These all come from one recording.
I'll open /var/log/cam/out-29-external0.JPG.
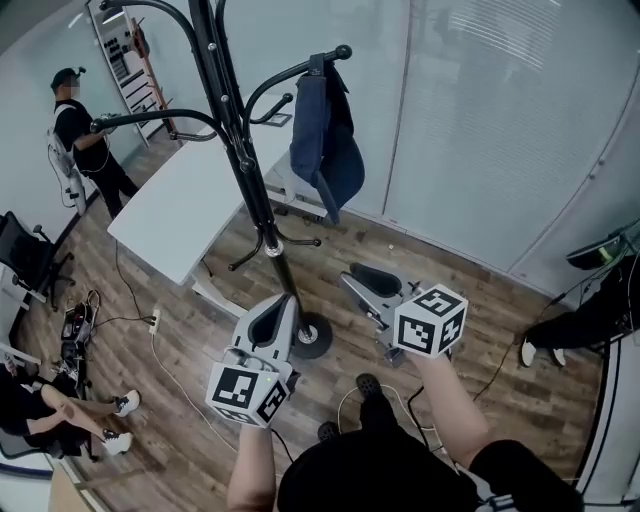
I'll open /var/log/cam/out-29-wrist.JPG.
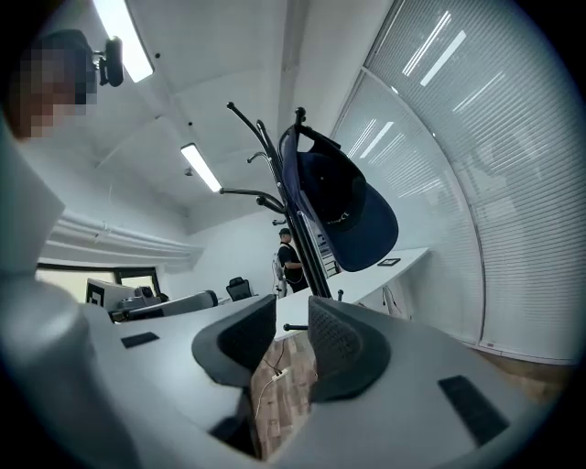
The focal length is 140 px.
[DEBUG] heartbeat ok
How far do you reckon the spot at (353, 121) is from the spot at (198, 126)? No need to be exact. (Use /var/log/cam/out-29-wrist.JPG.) 2.1 metres
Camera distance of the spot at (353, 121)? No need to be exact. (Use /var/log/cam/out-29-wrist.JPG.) 1.1 metres
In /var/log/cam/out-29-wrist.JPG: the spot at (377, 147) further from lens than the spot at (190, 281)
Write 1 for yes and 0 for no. 0
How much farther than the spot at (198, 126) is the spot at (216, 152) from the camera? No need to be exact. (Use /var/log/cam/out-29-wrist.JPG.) 0.6 metres
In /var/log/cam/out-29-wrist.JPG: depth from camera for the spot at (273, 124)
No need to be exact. 2.0 metres
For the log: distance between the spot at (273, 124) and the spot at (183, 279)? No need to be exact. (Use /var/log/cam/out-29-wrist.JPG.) 3.7 metres
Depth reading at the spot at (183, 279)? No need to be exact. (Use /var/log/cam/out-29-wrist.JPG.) 2.6 metres
